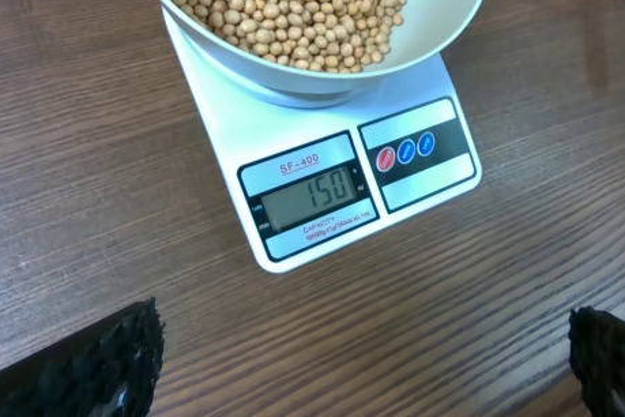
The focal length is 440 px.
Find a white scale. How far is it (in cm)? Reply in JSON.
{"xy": [338, 169], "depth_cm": 25.6}
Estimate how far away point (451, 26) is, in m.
0.21
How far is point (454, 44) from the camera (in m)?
0.32
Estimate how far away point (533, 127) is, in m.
0.33
